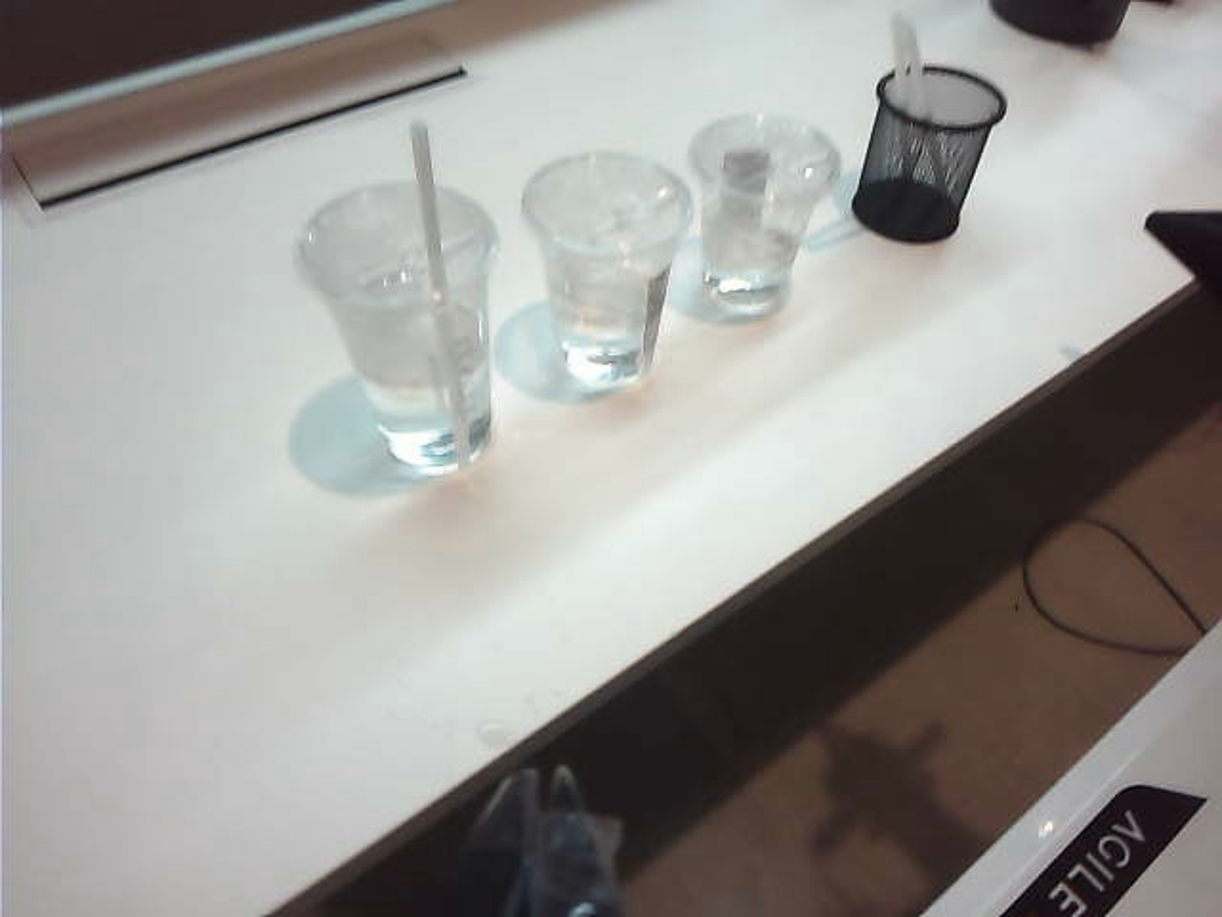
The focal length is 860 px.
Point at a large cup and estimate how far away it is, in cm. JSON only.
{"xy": [417, 348], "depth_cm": 43.0}
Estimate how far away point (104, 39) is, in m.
0.739
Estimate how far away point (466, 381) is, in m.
0.470
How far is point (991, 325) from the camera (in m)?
0.616
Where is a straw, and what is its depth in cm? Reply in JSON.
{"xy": [443, 310], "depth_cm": 41.8}
